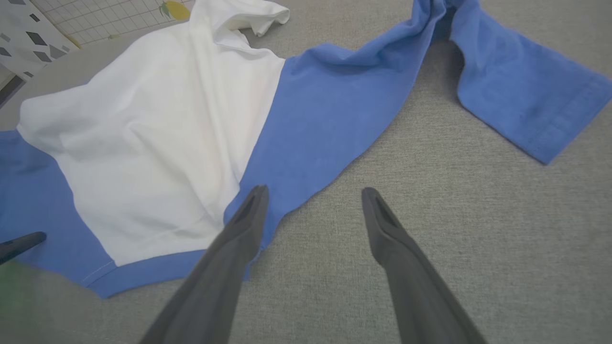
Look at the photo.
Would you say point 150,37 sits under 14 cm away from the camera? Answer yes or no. No.
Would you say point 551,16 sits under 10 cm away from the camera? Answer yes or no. No.
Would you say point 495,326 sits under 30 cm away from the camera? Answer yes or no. Yes.
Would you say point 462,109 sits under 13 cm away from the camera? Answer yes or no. No.
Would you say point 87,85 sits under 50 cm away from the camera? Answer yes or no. Yes.
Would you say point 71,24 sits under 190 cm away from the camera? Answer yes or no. Yes.
